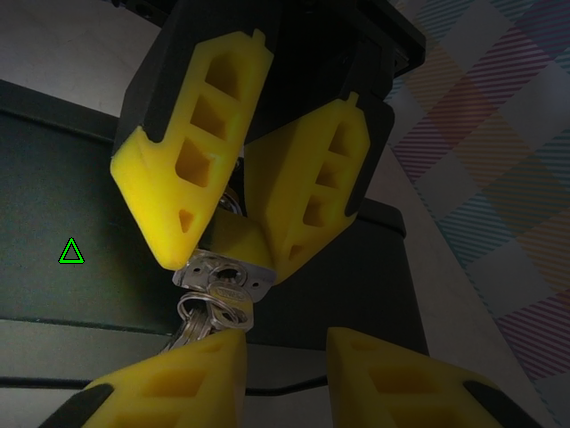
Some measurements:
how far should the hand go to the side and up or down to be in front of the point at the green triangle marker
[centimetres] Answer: left by 6.9 cm, then up by 1.3 cm
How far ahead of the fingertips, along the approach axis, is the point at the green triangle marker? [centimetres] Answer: 2.8 cm
